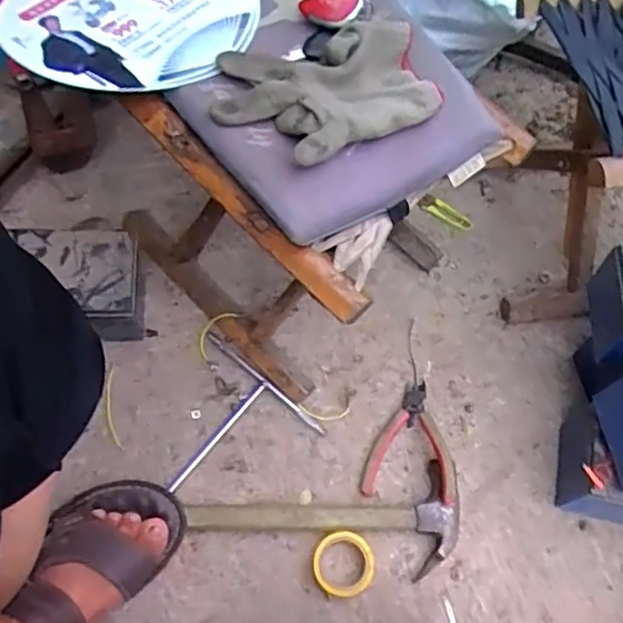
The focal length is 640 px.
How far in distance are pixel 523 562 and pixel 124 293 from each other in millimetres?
512

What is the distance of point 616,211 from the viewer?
0.894 m

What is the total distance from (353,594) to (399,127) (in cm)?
46.2

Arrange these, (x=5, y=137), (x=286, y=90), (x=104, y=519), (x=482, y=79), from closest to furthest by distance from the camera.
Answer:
(x=286, y=90) → (x=104, y=519) → (x=5, y=137) → (x=482, y=79)

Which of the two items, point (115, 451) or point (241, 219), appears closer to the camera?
point (241, 219)

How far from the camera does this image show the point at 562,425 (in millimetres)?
743

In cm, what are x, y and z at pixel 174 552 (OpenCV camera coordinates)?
(-14.3, 25.2, 67.3)

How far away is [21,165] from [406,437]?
1.859ft

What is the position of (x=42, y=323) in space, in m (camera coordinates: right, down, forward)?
(-0.136, 0.006, 0.324)

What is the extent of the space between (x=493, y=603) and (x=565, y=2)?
626 millimetres

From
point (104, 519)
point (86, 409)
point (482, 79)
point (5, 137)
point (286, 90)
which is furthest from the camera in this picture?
point (482, 79)

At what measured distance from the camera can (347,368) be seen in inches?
30.29

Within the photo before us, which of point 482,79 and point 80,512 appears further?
point 482,79

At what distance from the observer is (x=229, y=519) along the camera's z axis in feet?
2.242

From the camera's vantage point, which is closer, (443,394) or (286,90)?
(286,90)

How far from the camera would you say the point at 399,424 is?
29.12 inches

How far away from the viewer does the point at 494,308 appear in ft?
2.684

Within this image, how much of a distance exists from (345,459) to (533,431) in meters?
0.220

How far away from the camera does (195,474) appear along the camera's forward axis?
703 millimetres

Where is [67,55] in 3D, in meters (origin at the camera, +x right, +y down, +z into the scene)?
(-0.200, -0.210, 0.526)

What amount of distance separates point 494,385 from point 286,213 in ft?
1.289

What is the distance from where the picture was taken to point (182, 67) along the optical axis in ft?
1.731

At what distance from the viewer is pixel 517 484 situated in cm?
71.9
